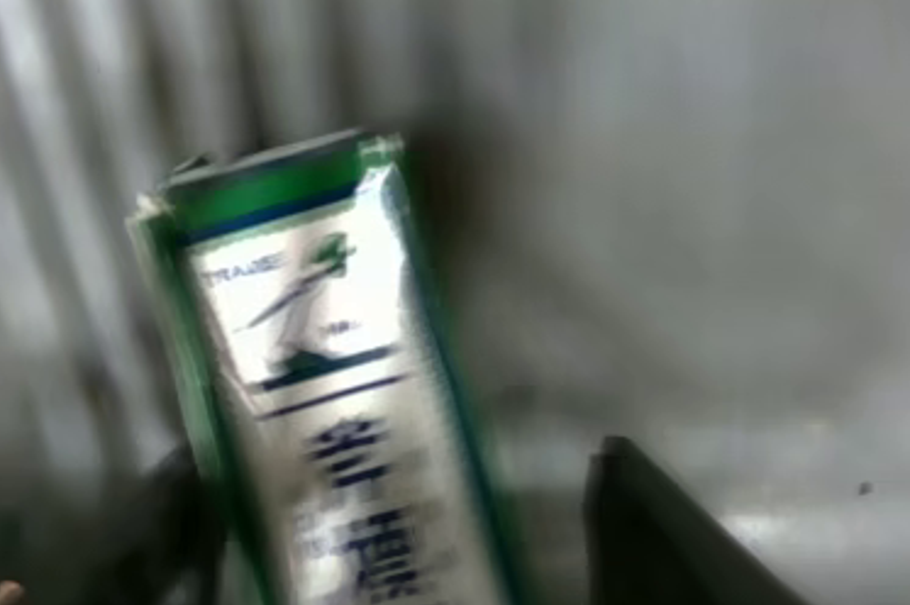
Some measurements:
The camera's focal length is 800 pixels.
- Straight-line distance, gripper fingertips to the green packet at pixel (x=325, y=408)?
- Looks like 21 mm.
